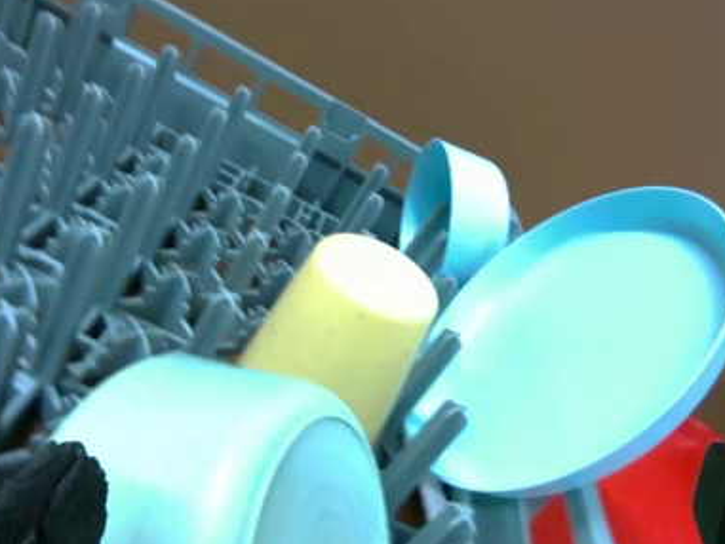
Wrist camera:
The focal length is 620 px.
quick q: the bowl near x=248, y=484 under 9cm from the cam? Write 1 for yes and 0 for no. 0
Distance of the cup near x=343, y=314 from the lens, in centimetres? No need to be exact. 24cm, roughly.
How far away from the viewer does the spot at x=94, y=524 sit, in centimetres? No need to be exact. Somewhere near 10cm.
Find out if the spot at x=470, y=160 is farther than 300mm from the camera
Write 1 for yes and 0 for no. 1
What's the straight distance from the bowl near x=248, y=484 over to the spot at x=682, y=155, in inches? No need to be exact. It comes to 23in.
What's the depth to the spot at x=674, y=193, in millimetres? Somewhere near 296mm.
